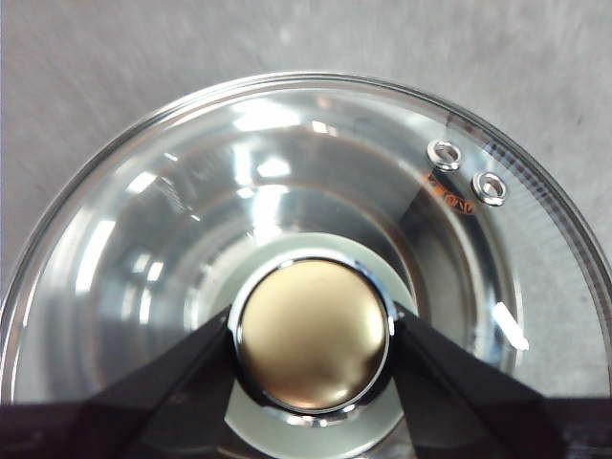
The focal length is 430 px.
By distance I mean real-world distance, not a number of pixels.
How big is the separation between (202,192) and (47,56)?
12.89 inches

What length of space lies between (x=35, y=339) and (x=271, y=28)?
0.378 m

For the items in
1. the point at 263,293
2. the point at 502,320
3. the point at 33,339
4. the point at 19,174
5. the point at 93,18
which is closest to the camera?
the point at 263,293

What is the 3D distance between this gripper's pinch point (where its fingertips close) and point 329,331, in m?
0.028

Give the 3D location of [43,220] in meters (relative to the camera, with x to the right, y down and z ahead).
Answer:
(-0.093, -0.003, 0.150)

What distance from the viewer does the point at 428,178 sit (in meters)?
0.174

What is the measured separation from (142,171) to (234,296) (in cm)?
7.4

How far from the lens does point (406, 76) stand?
43.3cm

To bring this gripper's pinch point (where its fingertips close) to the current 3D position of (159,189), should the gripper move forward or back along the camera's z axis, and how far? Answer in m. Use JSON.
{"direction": "forward", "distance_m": 0.034}

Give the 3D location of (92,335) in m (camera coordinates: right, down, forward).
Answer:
(-0.077, 0.037, 0.153)

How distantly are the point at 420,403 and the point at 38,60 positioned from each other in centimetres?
44.3

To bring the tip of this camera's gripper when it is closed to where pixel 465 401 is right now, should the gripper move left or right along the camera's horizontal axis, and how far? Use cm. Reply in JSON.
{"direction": "right", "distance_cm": 2.8}

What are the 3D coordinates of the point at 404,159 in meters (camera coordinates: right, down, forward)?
(0.037, -0.029, 0.175)

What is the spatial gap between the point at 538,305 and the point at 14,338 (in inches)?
14.88

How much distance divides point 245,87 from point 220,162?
0.031 m

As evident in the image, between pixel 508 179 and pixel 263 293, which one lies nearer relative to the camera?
pixel 263 293

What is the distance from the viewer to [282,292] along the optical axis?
107 mm

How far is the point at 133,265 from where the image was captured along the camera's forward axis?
0.540ft

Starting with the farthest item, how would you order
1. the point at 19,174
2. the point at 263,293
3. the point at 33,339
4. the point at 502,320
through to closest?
the point at 19,174, the point at 502,320, the point at 33,339, the point at 263,293

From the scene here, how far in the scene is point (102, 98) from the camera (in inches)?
15.20

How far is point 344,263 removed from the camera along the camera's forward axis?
0.111 m

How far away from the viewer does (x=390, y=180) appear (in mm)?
178

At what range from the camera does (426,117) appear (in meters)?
0.173

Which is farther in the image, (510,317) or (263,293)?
(510,317)

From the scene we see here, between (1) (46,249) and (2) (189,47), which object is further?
(2) (189,47)

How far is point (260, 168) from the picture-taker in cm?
17.7

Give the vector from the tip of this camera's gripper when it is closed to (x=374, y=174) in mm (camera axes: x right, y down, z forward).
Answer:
(25, -50, 46)
